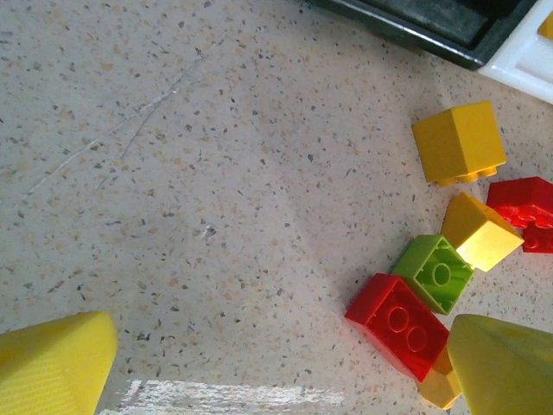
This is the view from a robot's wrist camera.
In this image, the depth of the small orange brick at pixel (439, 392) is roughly 179 mm.
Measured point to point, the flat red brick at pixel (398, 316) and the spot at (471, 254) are 66 mm apart.
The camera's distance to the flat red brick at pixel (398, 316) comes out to 173 mm.
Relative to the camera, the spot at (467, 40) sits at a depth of 186 mm.
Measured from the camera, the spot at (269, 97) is 182 mm away.
